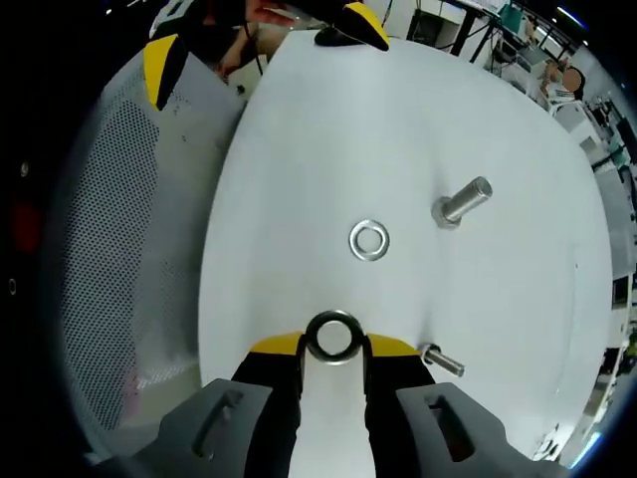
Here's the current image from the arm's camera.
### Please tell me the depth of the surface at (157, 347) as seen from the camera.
It's about 0.137 m away.

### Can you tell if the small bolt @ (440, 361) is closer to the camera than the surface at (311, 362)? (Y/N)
Y

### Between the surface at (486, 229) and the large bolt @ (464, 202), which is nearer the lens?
The large bolt @ (464, 202) is closer to the camera.

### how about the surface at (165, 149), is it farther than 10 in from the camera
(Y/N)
N

